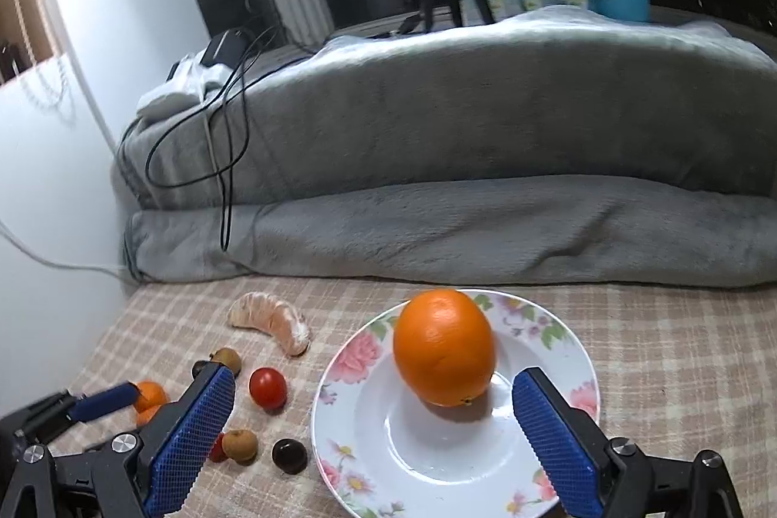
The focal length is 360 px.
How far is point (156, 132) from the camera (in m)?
0.40
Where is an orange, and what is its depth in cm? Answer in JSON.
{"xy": [442, 344], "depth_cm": 19.9}
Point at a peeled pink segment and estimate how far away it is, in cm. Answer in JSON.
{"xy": [262, 312], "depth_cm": 33.9}
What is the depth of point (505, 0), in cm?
46.9
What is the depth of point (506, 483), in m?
0.17
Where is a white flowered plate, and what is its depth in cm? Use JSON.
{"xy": [435, 477], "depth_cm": 19.3}
